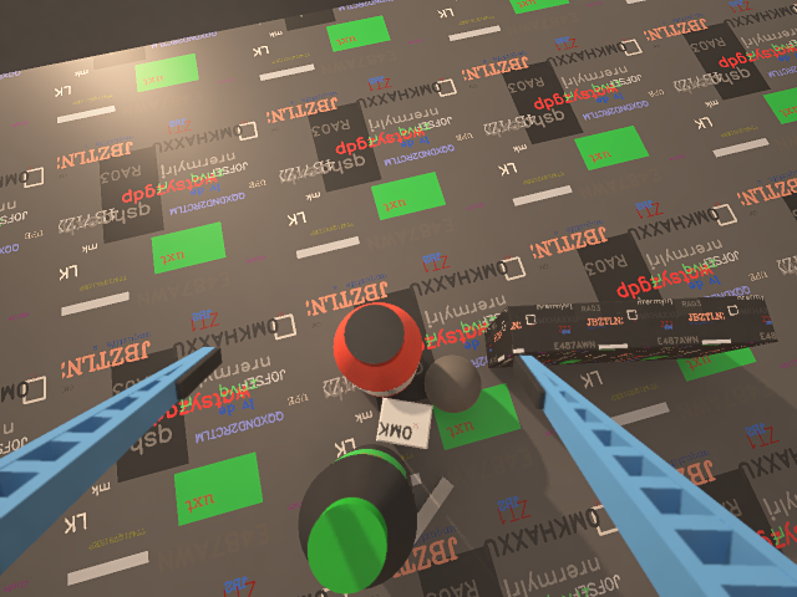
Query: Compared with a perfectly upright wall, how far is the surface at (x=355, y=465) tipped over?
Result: 30 deg.
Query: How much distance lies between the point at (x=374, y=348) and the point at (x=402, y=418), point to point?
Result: 4 cm.
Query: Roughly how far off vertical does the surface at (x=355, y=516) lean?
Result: 90 deg.
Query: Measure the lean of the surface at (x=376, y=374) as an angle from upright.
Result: 30 deg.
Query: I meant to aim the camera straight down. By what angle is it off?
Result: 17 deg.
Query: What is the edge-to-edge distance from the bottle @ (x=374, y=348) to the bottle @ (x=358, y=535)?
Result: 3 cm.
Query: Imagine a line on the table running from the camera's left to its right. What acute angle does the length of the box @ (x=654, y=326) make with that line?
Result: 3 deg.
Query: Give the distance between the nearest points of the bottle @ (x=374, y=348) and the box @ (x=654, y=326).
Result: 5 cm.
